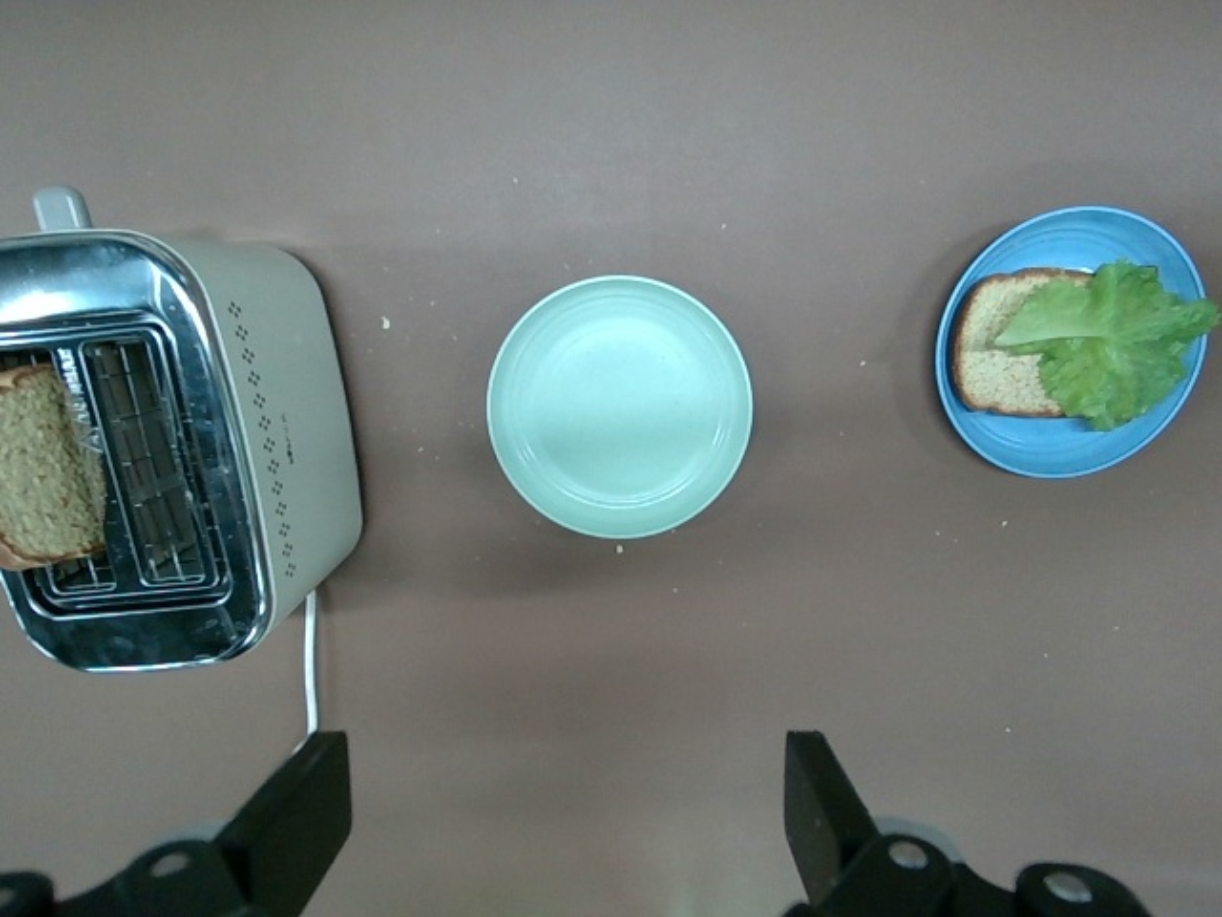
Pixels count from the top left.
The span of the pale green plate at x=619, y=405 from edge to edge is 20 cm.
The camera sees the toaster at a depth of 46 cm.
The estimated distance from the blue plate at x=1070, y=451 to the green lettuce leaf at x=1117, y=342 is 9 cm.
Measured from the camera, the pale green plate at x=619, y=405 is 57 cm away.
